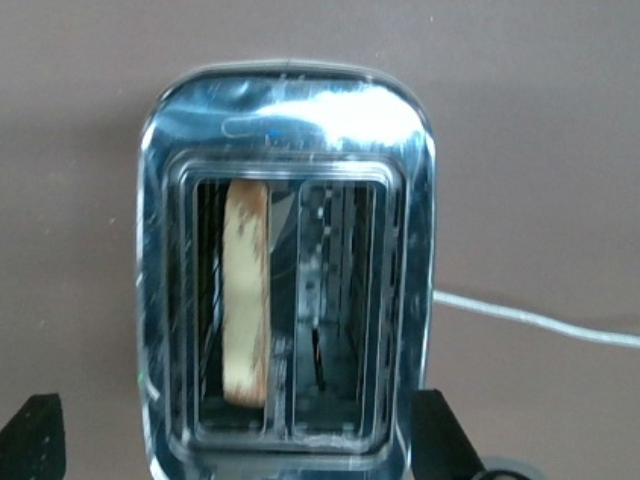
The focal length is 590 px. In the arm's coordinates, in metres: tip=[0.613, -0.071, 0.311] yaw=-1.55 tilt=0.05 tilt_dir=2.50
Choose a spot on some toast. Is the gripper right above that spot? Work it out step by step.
Toast: at (246, 293)
Going straight down, the gripper lands at: (259, 273)
Offset right in the picture ≈ -0.007 m
Offset up in the picture ≈ -0.011 m
Picture right, in the arm's axes = (cos(yaw), sin(yaw)) = (cos(-1.55), sin(-1.55)) = (0.021, -1.000)
Picture up, in the arm's axes = (-sin(yaw), cos(yaw)) = (1.000, 0.021)
Move = offset right × picture right + offset up × picture up = -0.007 × (0.021, -1.000) + (-0.011) × (1.000, 0.021) = (-0.011, 0.007) m
New position = tip + move = (0.613, -0.071) + (-0.011, 0.007) = (0.602, -0.064) m
Distance to move = √((-0.011)² + 0.007²) = 0.013 m
Lined up (within 0.02 m)? 0.013 < 0.02, so yes
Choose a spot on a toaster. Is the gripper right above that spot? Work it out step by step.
Toaster: at (287, 284)
Going straight down, the gripper lands at: (259, 273)
Offset right in the picture ≈ 0.013 m
Offset up in the picture ≈ -0.013 m
Picture right, in the arm's axes = (cos(yaw), sin(yaw)) = (cos(-1.55), sin(-1.55)) = (0.021, -1.000)
Picture up, in the arm's axes = (-sin(yaw), cos(yaw)) = (1.000, 0.021)
Move = offset right × picture right + offset up × picture up = 0.013 × (0.021, -1.000) + (-0.013) × (1.000, 0.021) = (-0.013, -0.013) m
New position = tip + move = (0.613, -0.071) + (-0.013, -0.013) = (0.600, -0.084) m
Distance to move = √((-0.013)² + (-0.013)²) = 0.018 m
Lined up (within 0.02 m)? 0.018 < 0.02, so yes
